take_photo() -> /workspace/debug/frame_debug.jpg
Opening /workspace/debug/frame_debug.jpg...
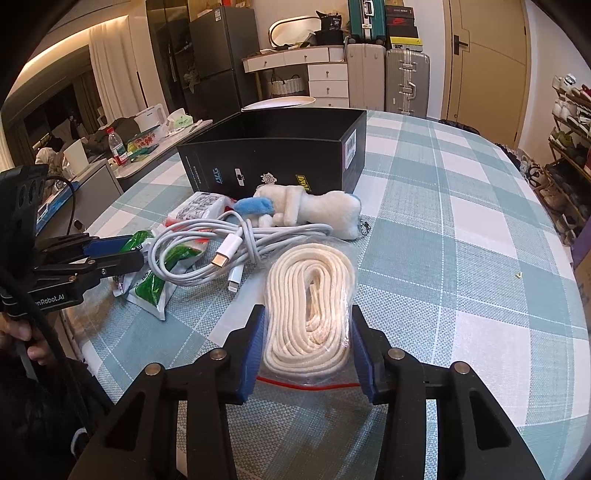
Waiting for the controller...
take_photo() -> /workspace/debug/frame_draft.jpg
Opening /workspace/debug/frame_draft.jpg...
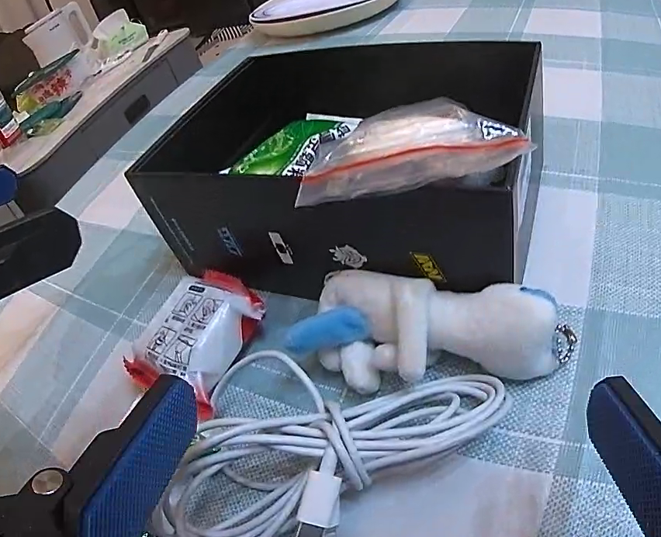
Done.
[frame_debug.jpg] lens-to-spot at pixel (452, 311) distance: 5 in
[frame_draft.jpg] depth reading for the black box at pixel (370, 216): 6 in
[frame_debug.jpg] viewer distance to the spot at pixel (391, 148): 12 in
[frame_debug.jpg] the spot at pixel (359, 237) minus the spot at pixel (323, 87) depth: -53 in
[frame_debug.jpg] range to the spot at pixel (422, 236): 7 in
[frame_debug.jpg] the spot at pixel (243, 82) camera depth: 67 in
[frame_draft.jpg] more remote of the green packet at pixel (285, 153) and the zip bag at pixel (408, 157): The green packet
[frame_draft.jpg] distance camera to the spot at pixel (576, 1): 16 in
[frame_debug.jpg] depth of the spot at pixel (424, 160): 11 in
